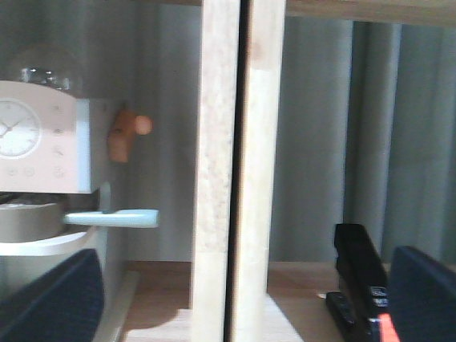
### is the round dial on the gripper's right side
Return a boolean.
false

### What's the camera's distance to the round dial? Roughly is fine.
11 inches

